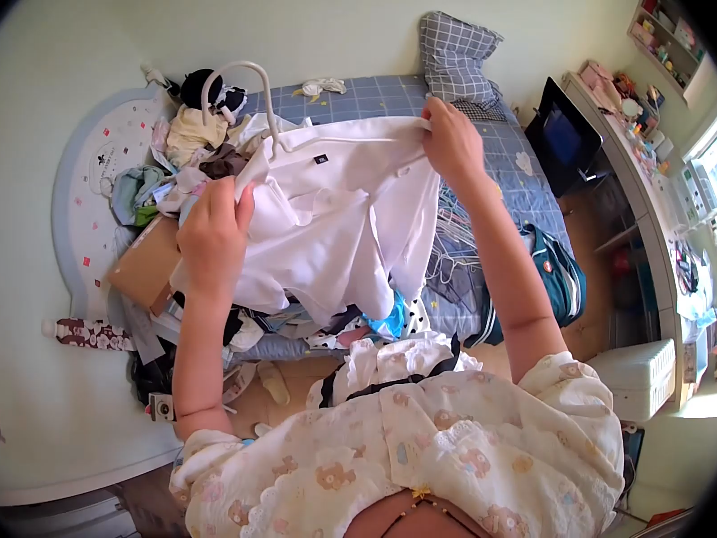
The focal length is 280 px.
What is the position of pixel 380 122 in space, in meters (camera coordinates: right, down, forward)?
(0.029, -0.173, 0.295)

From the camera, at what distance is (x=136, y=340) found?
2.794 feet

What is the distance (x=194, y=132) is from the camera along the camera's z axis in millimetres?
1136

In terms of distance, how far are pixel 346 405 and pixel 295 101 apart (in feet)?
5.146

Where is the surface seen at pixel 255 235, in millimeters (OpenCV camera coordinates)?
(-120, -40, 306)

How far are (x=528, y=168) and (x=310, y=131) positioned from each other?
4.624 feet

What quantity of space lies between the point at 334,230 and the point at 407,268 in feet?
1.234

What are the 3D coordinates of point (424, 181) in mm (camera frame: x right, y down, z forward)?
(109, -142, 424)

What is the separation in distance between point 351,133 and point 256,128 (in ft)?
3.918

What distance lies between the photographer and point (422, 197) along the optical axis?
466 millimetres

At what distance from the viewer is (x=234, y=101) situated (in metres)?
1.263

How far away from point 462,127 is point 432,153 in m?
0.052

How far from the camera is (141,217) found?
919 millimetres

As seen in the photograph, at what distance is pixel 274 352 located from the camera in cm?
99.1

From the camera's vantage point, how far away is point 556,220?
1109mm

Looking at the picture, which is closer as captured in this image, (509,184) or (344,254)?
(344,254)

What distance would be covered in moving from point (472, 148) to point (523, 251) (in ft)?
0.474

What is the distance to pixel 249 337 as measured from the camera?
0.950 m

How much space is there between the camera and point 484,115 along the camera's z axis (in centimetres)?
128.8
